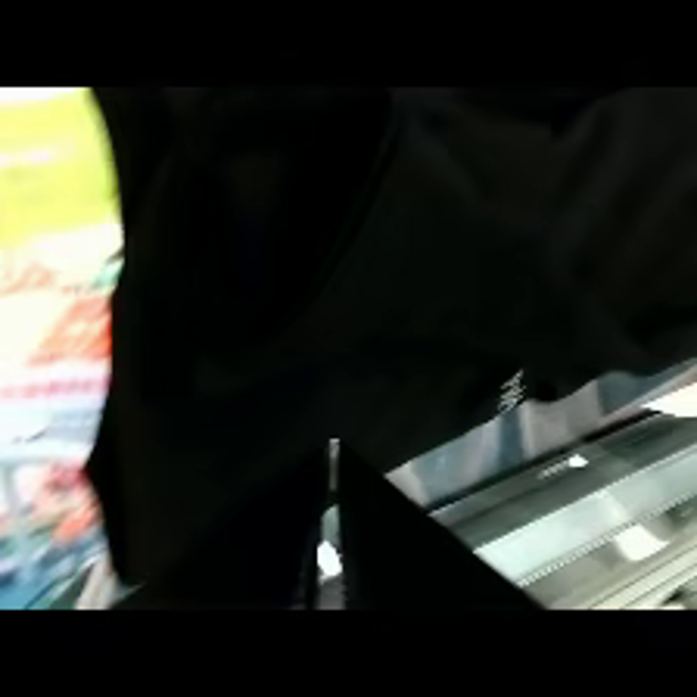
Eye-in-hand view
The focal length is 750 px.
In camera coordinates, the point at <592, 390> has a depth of eighteen inches.
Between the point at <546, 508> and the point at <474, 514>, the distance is two inches.
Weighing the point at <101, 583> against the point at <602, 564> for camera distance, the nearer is the point at <101, 583>.
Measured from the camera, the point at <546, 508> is eighteen inches away.
